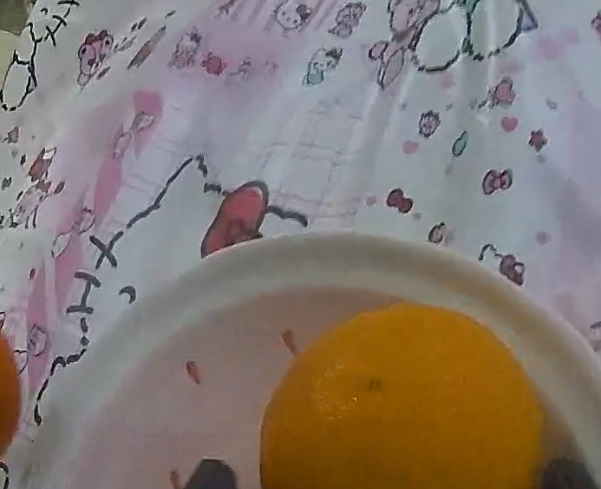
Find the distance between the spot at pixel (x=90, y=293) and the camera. 8.4 in
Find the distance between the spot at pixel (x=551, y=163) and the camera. 5.9 in
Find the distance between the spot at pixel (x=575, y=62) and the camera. 6.7 in
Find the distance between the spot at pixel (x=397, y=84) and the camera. 8.0 in
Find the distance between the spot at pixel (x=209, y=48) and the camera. 10.5 in
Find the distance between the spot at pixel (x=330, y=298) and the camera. 6.1 in
